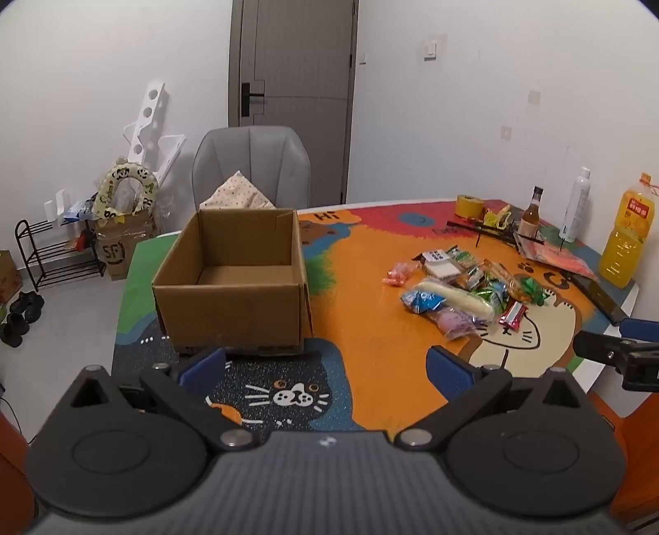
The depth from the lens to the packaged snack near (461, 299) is 404 mm.
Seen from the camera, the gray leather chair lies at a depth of 1174 mm.
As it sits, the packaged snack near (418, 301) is 32 mm tall.
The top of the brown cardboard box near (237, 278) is 101 mm above the work surface.
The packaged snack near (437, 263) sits 498 mm from the camera.
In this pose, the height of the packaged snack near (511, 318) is 19 mm.
